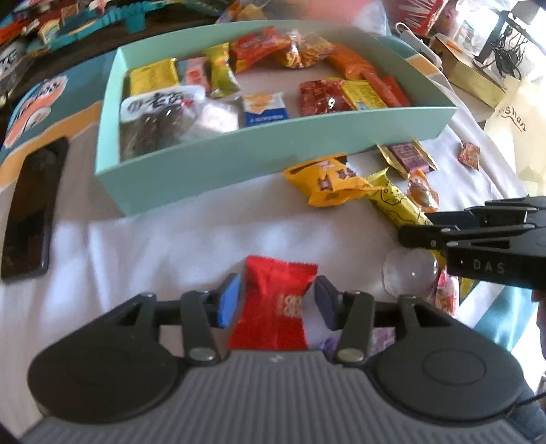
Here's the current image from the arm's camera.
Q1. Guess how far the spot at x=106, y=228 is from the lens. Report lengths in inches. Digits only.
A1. 6.9

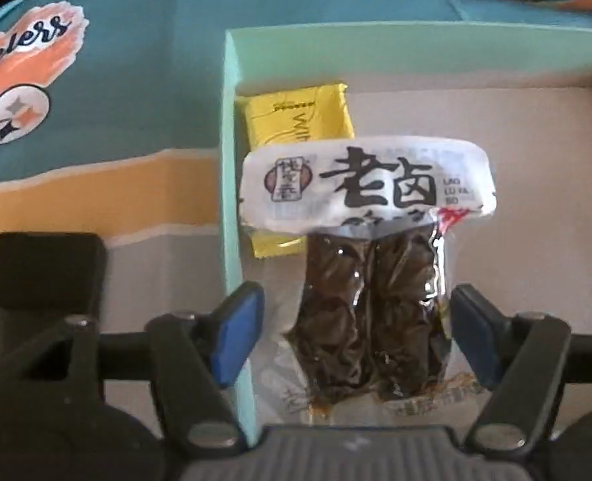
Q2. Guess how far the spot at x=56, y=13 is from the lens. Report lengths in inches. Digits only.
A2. 14.0

